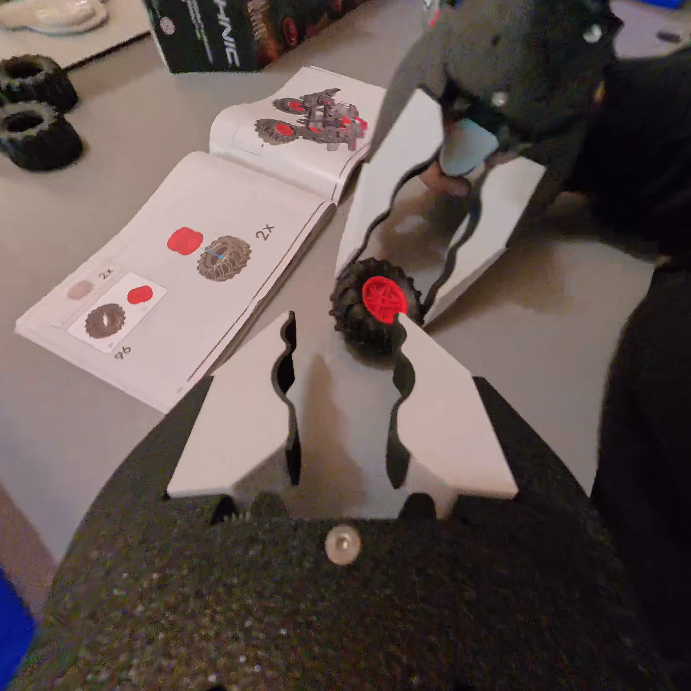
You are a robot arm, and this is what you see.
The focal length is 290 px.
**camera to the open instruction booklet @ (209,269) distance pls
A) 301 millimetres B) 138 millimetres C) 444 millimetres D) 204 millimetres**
D

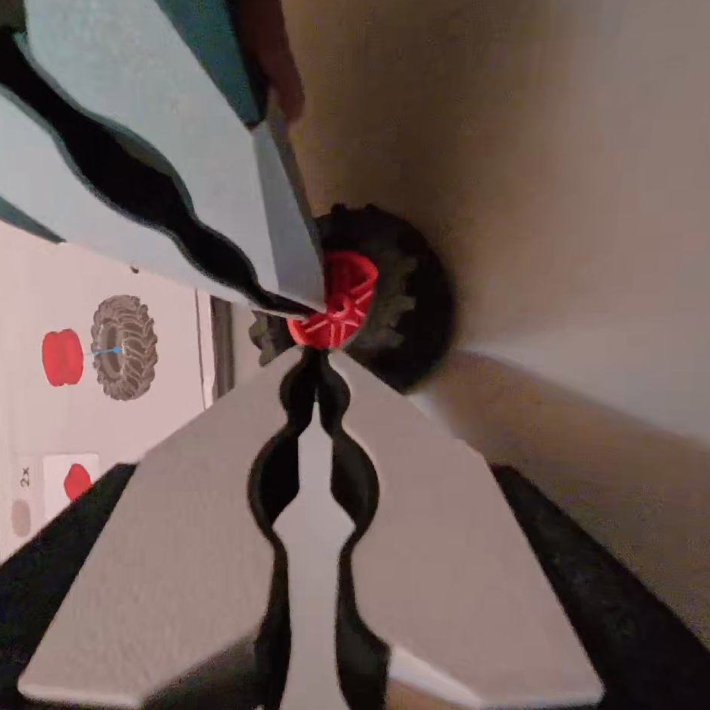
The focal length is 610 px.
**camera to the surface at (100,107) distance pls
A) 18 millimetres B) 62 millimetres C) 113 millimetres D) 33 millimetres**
C

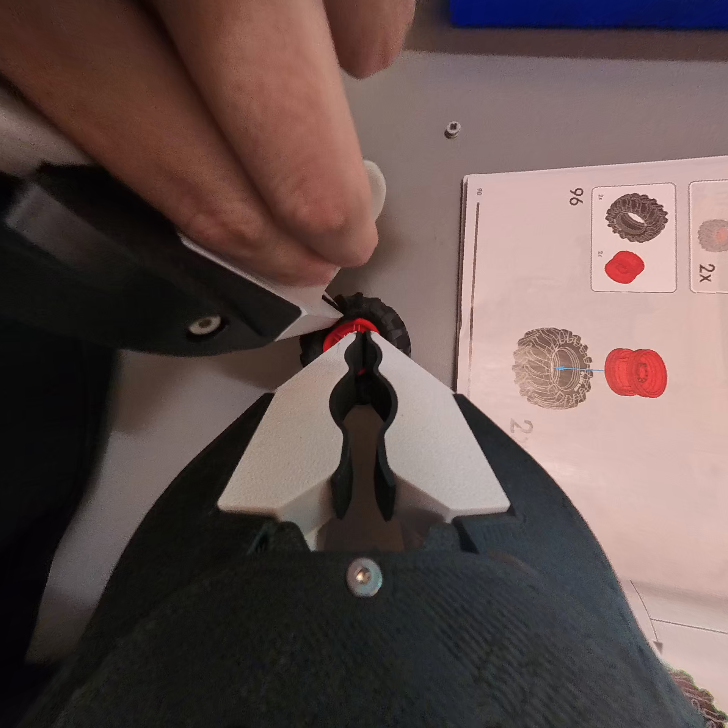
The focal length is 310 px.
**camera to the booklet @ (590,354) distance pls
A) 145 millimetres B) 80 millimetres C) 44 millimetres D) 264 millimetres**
A

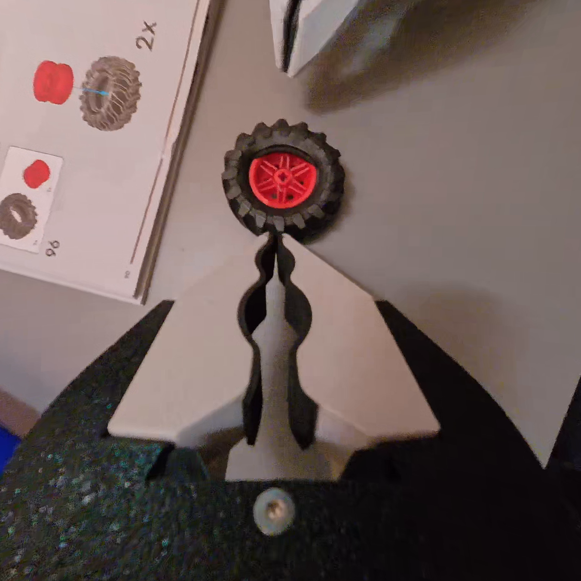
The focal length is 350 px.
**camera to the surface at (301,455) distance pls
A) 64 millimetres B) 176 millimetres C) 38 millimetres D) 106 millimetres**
B

